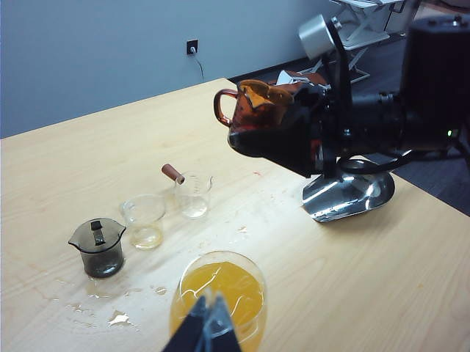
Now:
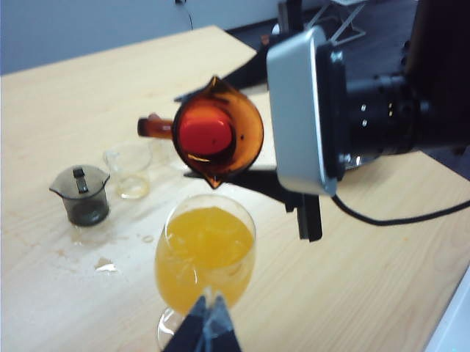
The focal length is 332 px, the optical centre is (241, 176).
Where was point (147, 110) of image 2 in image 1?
[161, 161]
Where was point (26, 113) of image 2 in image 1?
[48, 167]
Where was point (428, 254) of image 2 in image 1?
[444, 301]
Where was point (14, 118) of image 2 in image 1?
[36, 172]
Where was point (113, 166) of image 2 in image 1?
[129, 217]
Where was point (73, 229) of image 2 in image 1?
[89, 282]
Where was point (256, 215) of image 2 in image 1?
[268, 263]
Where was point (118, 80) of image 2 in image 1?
[134, 133]
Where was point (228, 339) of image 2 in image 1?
on the gripper
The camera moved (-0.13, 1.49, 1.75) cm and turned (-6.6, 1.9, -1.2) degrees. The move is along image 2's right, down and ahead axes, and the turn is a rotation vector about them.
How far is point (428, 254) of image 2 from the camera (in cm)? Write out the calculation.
In image 1: (444, 301)
Lens distortion: small
With the camera's turn undone = (444, 301) rotated by (6.6, -1.9, 1.2) degrees = (420, 261)
Disparity in x = 420 - 428 = -8 px, too small to triangulate
Depth by eye: about 50.0 cm
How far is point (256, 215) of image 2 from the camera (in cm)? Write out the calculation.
In image 1: (268, 263)
Lens distortion: small
With the camera's turn undone = (268, 263) rotated by (6.6, -1.9, 1.2) degrees = (255, 223)
Disparity in y = 223 - 215 = 8 px, too small to triangulate
Depth by eye: about 50.1 cm
